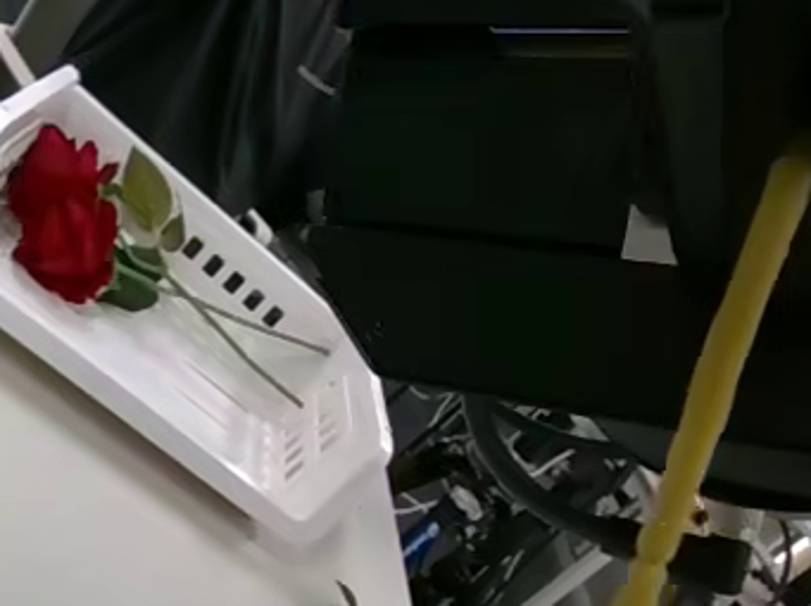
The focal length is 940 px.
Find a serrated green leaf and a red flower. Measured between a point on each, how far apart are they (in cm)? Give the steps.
Serrated green leaf: at (148, 198), depth ≈ 81.9 cm
Red flower: at (65, 229), depth ≈ 70.1 cm
Gap in the image plane ≈ 7.0 cm
Depth gap = 81.9 − 70.1 = 11.8 cm
Distance = √(gap in the image plane² + depth gap²) = √(7.0² + 11.8²) = 13.7 cm
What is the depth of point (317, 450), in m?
0.77
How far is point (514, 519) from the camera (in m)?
1.04
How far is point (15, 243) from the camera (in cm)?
73.2
